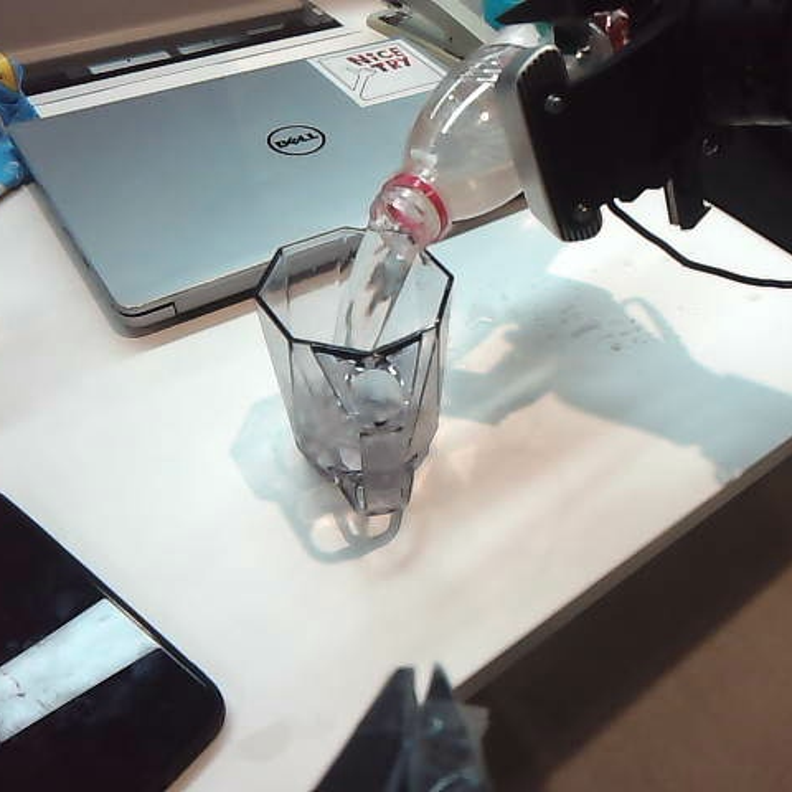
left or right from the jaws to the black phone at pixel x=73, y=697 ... left
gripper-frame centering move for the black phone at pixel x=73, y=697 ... left 14.8 centimetres; down 15.4 centimetres
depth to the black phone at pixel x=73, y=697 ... 28.0 centimetres
